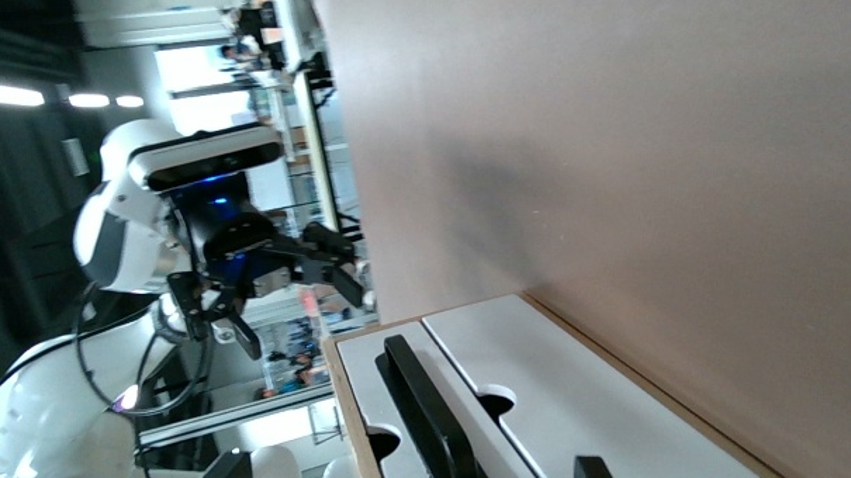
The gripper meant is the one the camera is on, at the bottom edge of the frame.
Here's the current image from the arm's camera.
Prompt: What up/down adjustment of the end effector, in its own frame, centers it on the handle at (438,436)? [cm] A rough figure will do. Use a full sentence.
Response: For the arm to point straight at the handle at (438,436), its up/down shift in the gripper's own frame is 5 centimetres down.

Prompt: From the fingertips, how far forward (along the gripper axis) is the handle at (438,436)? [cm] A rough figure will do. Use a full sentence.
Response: Measured along the approach axis, the fingertips are short of the handle at (438,436) by 13 centimetres.

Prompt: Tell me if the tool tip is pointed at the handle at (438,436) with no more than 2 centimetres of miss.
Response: no

